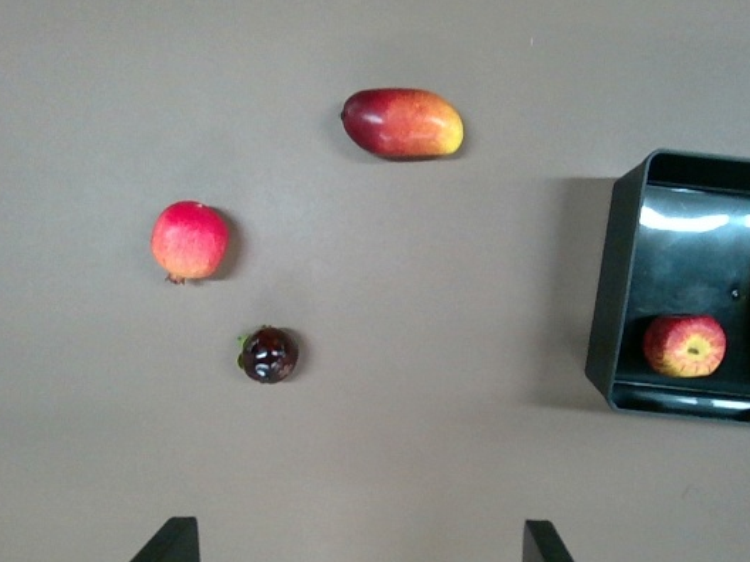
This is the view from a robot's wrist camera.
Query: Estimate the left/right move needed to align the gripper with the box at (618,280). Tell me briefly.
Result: Probably 22.7 centimetres to the right.
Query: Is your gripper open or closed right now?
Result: It is open.
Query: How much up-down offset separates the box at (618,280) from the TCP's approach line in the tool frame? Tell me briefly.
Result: 8.9 centimetres up in the wrist view.
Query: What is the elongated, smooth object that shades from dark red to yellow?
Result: It looks like a mango.
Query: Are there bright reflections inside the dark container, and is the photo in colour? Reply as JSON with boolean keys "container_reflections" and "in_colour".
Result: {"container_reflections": true, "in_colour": true}
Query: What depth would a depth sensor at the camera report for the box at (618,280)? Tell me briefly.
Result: Maybe 53.3 centimetres.
